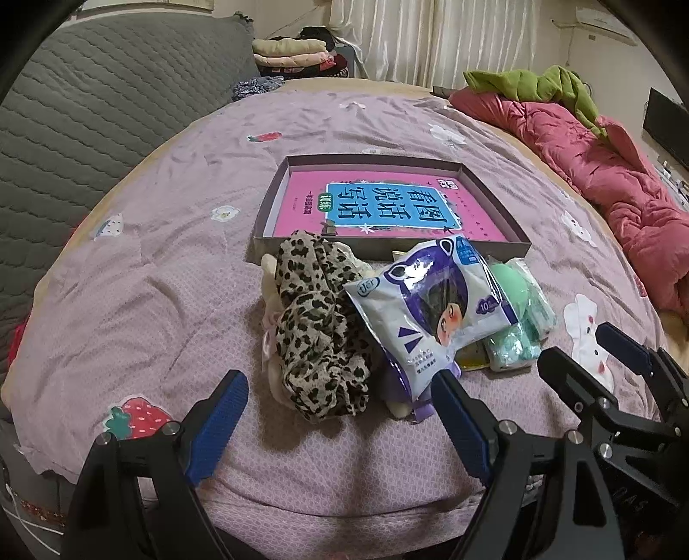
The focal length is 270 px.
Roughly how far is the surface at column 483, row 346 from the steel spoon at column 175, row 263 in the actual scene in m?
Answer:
Not in this picture
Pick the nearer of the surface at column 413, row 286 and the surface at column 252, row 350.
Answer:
The surface at column 413, row 286
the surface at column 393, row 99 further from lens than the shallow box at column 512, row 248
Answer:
Yes
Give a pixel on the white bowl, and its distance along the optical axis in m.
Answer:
No white bowl in this image
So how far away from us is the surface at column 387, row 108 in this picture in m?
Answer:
0.657 metres
